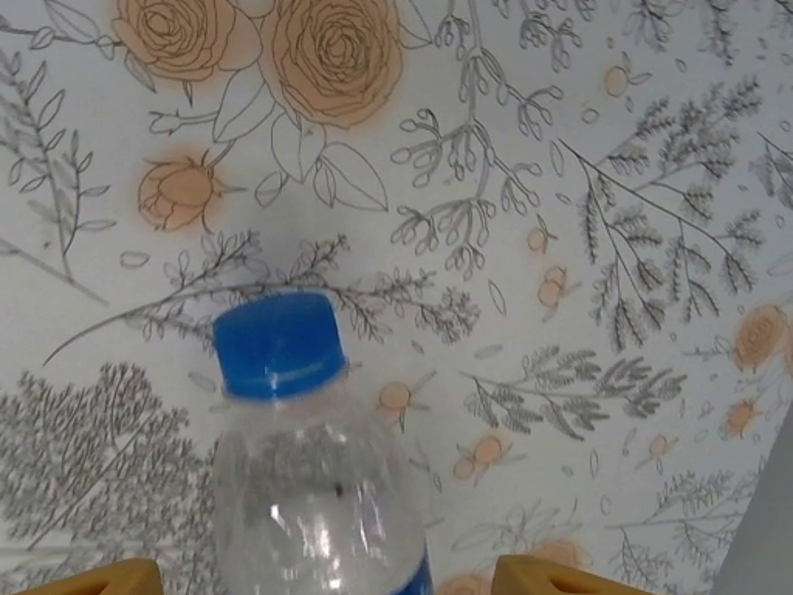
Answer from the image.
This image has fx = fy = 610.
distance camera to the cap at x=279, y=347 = 13.8 centimetres
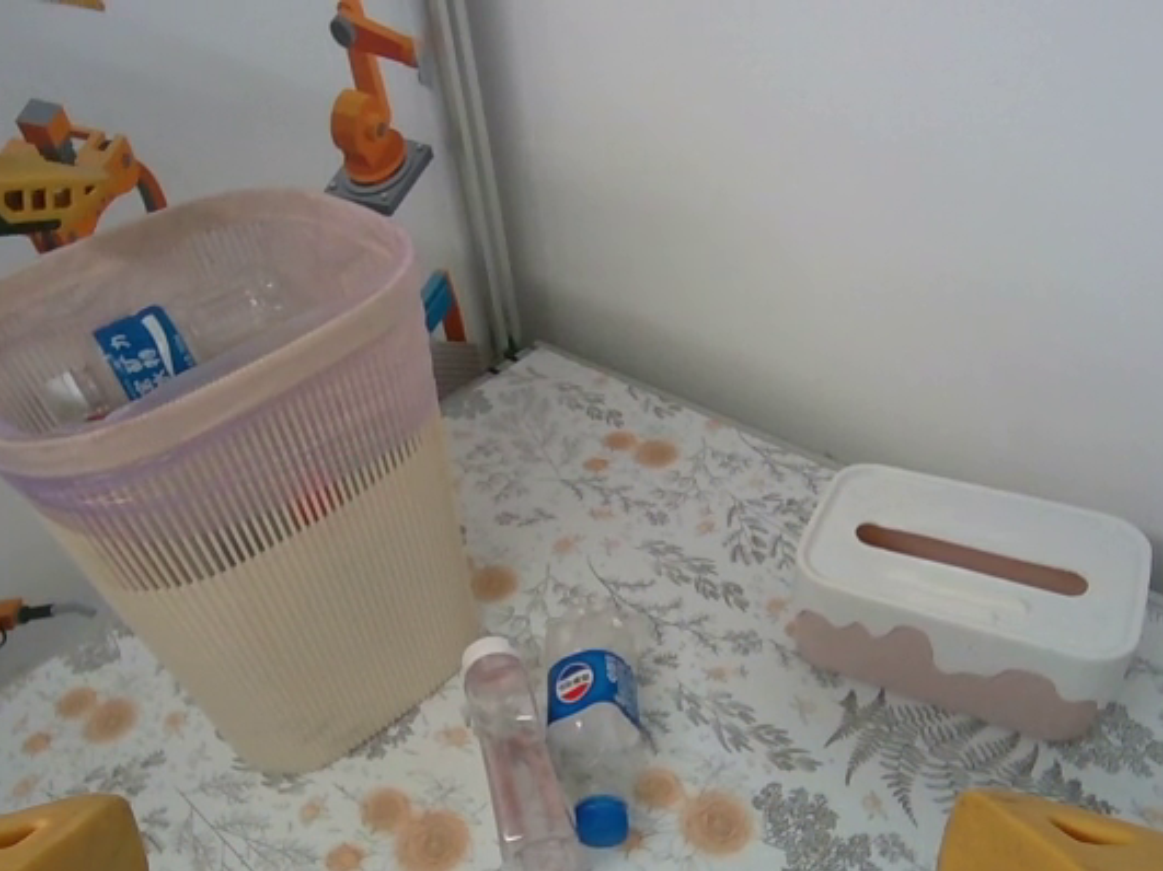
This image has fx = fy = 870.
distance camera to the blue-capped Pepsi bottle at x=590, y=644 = 56.4 centimetres
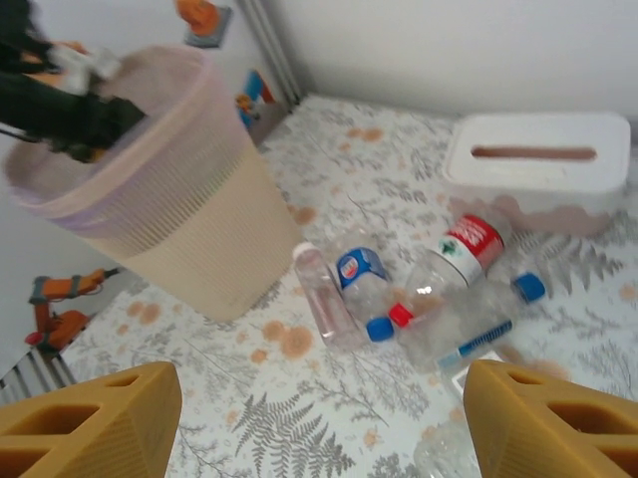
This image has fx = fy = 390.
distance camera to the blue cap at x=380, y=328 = 45.3 centimetres
